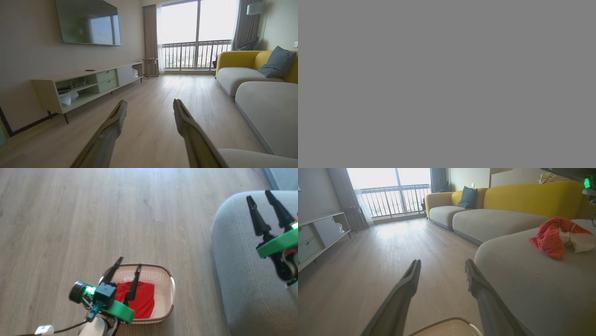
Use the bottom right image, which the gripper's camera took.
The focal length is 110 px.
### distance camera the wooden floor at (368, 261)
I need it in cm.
123.2

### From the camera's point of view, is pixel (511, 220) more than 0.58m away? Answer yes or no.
Yes.

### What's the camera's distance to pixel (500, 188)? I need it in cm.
150.8

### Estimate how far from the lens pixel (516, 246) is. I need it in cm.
53.4

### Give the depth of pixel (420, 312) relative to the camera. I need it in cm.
65.6

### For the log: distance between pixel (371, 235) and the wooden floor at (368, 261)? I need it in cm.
111.8

